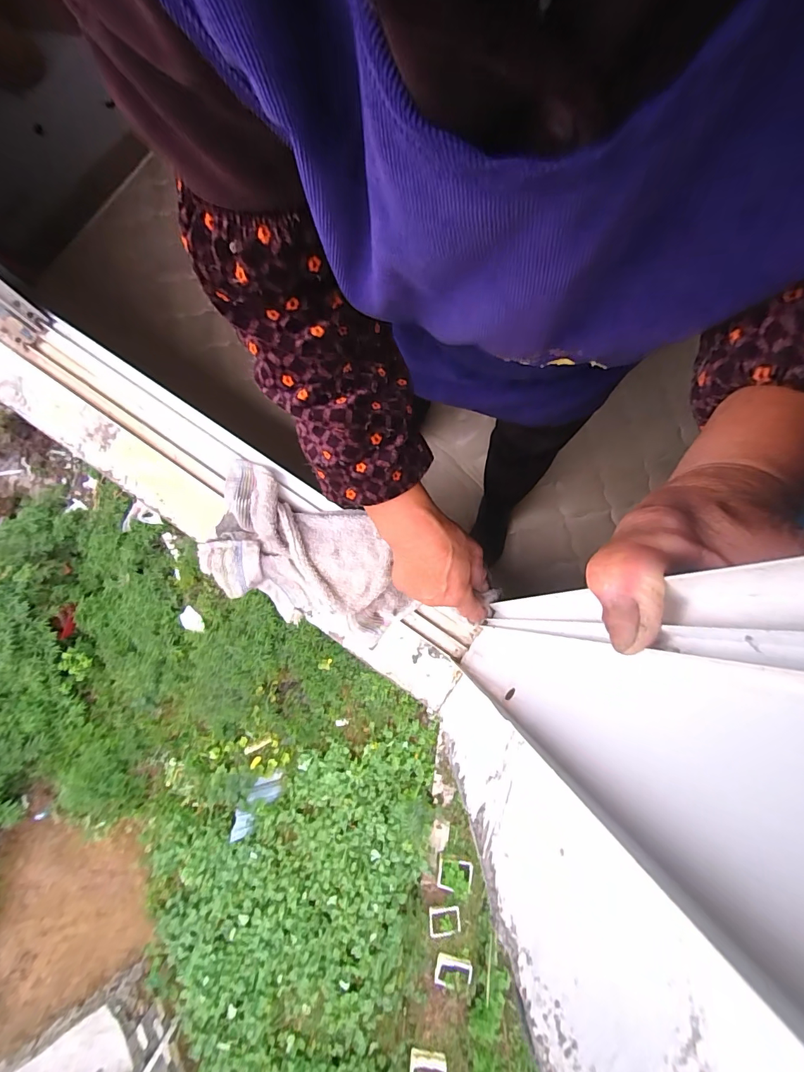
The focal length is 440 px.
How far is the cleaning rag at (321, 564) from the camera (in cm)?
50.2
